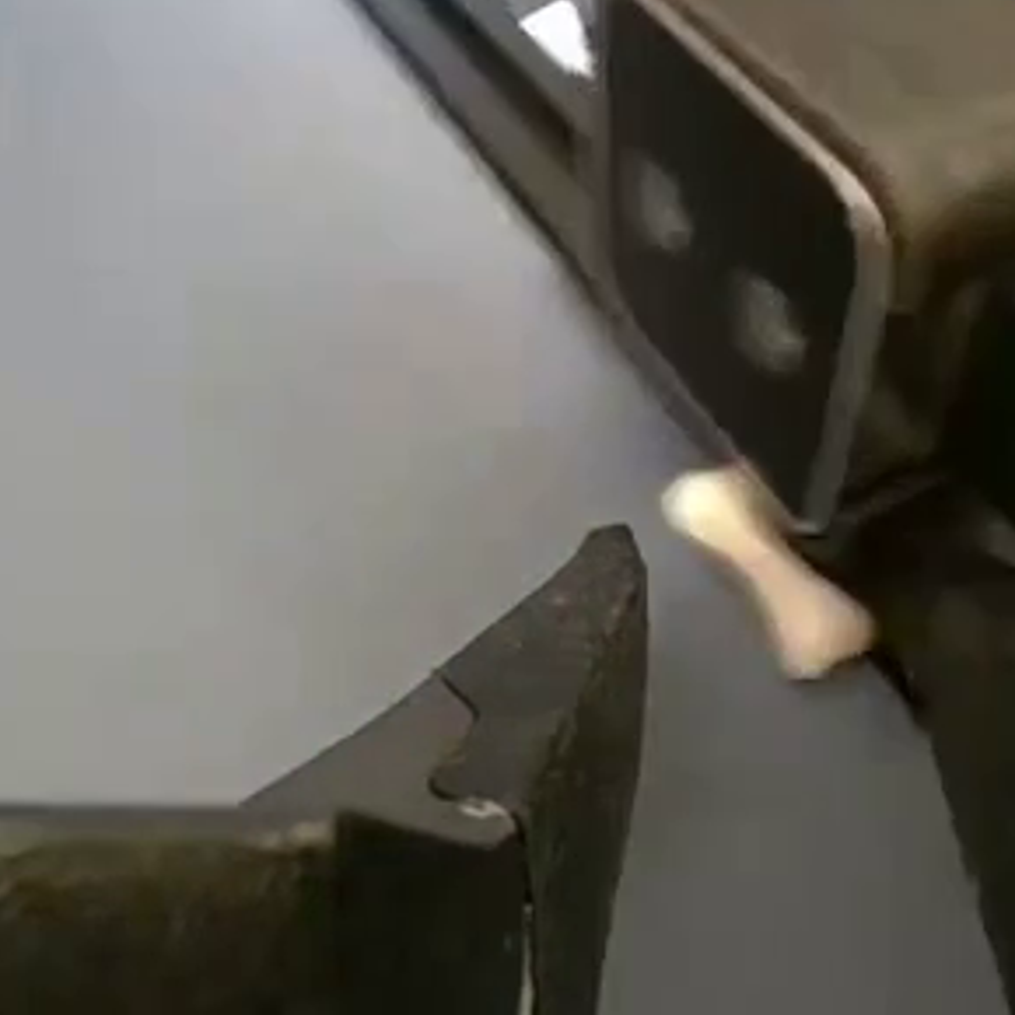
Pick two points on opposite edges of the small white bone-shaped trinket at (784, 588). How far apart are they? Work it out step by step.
Real size ≈ 2.6 cm
Edge pixels: (692, 470), (842, 663)
Apparent size = √((842 - 692)² + (663 - 470)²) = 244 px
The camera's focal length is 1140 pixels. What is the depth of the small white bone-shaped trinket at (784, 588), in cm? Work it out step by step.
Depth = focal length · real size / apparent size = 1140 · 2.6 / 244 = 12.1 cm
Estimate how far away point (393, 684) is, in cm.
11.7
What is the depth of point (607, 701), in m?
0.081
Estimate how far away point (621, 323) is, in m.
0.145
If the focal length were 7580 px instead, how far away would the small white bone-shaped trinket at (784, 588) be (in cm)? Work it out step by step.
Depth = focal length · real size / apparent size = 7580 · 2.6 / 244 = 80.8 cm
